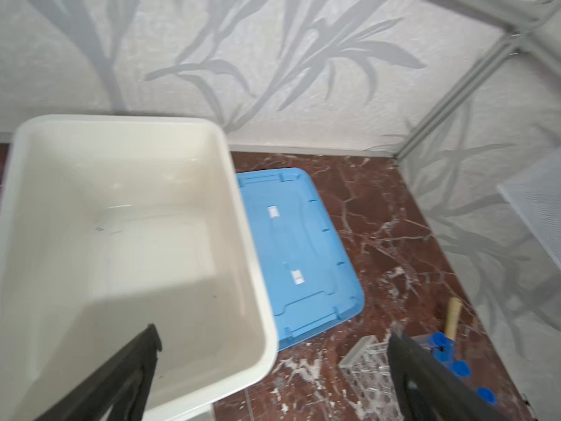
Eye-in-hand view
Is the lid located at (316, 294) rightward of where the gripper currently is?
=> Yes.
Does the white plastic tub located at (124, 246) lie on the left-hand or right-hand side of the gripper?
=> To reach the white plastic tub, the hand has to go left.
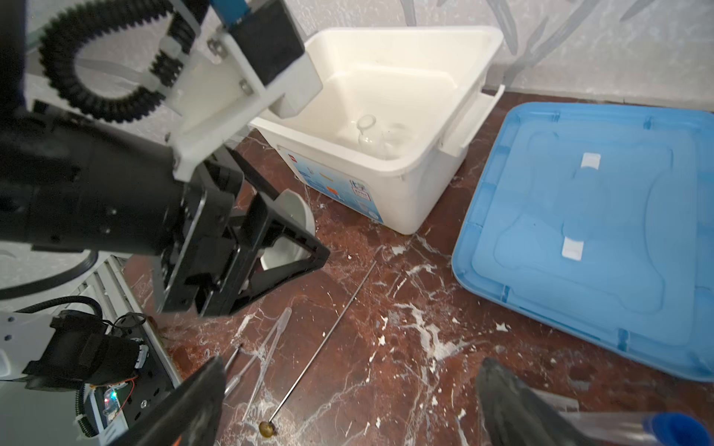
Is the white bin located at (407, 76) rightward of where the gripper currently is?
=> Yes.
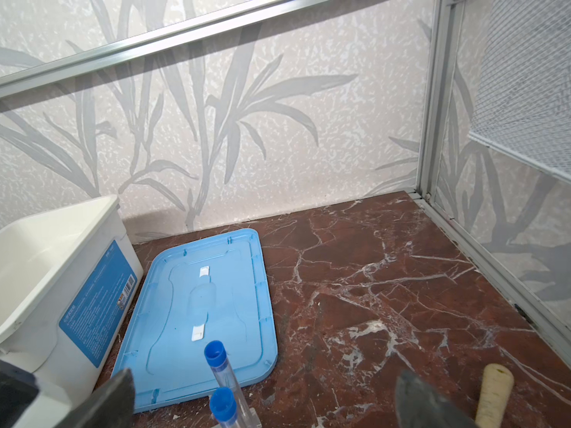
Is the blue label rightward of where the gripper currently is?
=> No.
